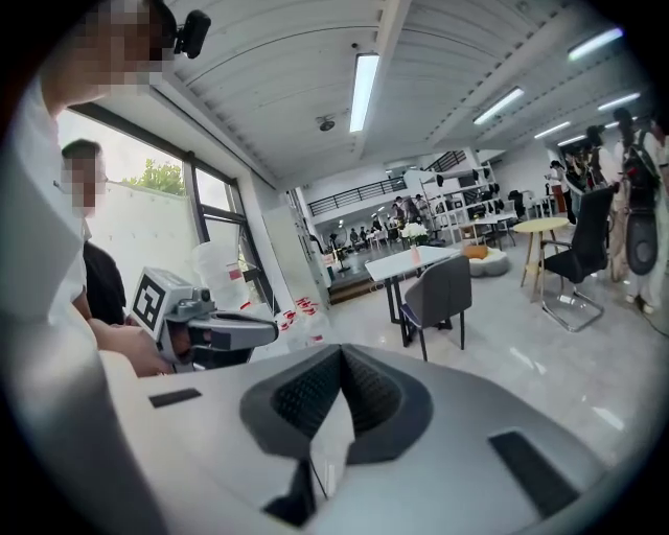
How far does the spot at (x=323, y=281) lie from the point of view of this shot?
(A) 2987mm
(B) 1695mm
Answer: (A) 2987mm
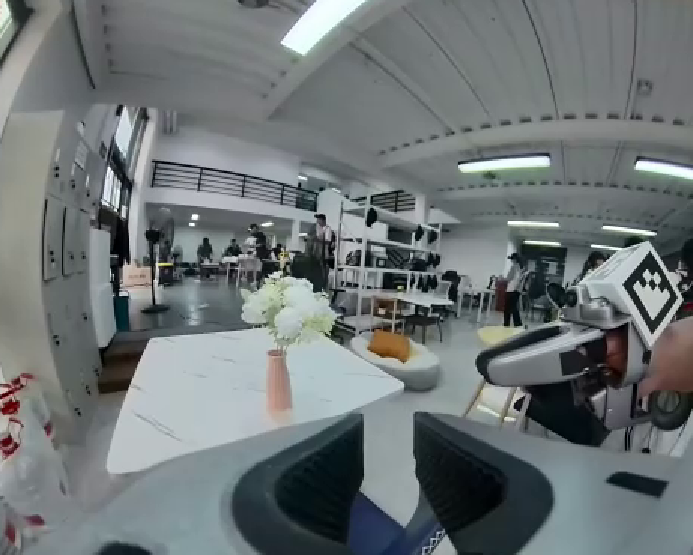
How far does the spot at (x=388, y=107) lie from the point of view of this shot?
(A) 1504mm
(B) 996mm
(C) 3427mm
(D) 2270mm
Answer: (D) 2270mm
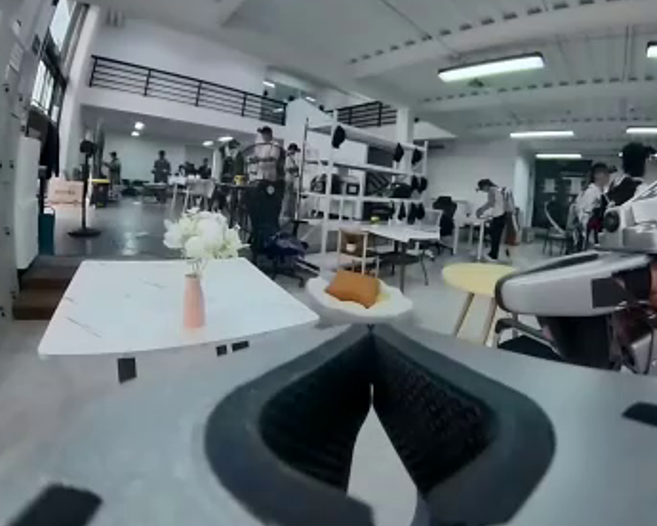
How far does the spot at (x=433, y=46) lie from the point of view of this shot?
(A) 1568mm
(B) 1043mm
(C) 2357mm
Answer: (C) 2357mm
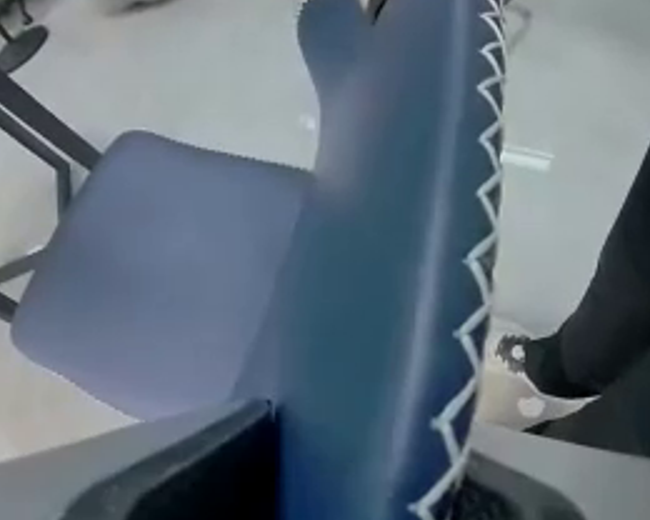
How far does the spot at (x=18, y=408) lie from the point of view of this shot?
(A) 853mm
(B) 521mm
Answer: (A) 853mm
